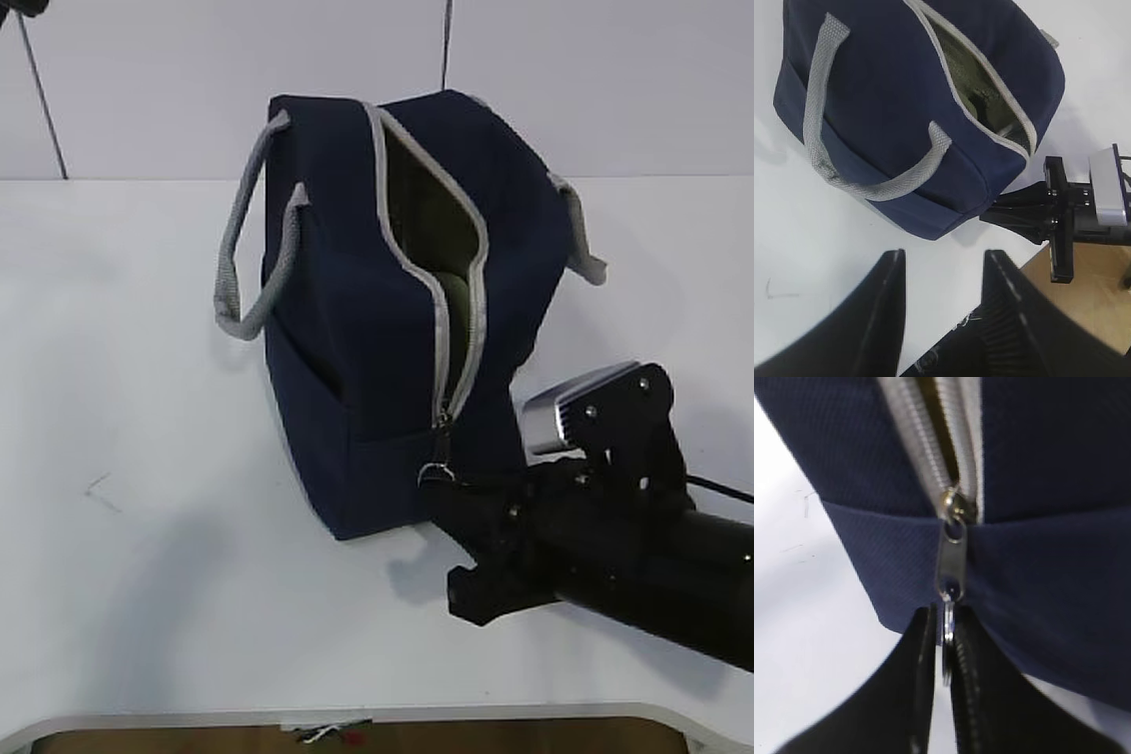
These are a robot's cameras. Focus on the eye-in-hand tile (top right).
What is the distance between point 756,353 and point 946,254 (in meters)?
0.22

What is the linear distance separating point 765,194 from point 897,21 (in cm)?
24.3

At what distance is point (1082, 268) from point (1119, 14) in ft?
3.33

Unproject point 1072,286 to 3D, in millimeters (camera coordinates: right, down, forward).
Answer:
(474, 355, 1438)

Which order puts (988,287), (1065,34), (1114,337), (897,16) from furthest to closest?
(1114,337)
(1065,34)
(897,16)
(988,287)

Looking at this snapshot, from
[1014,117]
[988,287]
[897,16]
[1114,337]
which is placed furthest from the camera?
[1114,337]

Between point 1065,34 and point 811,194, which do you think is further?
point 1065,34

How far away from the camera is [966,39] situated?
0.36 m

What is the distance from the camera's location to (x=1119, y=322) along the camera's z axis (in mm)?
1470

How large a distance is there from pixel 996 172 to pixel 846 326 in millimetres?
234

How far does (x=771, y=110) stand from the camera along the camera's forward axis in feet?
1.43

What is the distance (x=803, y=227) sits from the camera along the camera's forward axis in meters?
0.42

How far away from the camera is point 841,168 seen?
1.166 ft

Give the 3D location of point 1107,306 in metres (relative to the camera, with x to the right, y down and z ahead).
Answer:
(0.606, 0.436, 1.467)

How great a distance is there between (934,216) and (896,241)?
0.09m

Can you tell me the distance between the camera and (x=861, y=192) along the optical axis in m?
0.35

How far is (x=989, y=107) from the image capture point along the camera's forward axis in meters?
0.44

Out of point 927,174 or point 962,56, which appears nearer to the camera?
point 927,174

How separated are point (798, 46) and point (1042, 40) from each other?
0.20 m

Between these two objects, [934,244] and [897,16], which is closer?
[897,16]

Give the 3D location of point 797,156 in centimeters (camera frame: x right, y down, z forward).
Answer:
(-16.2, -3.5, 43.3)

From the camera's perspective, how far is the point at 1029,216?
35.2 cm

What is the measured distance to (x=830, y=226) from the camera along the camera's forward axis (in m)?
0.43
